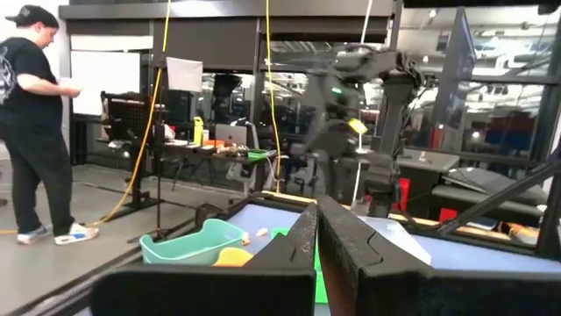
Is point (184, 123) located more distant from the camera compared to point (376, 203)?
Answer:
Yes.
